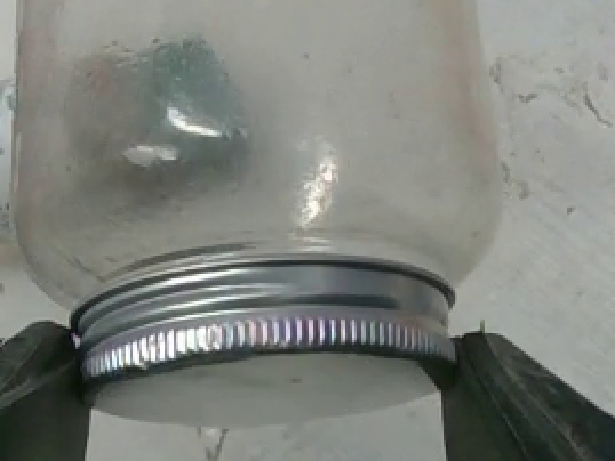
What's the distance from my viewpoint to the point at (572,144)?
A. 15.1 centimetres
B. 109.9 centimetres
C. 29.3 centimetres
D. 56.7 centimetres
C
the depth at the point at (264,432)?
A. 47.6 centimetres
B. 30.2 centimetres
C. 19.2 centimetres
B
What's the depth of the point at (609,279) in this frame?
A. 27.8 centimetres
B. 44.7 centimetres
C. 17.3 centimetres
A
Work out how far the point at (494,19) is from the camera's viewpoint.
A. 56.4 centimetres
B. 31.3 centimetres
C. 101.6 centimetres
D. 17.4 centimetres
B
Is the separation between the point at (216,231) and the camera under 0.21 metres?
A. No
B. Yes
B
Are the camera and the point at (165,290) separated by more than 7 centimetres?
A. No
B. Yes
B
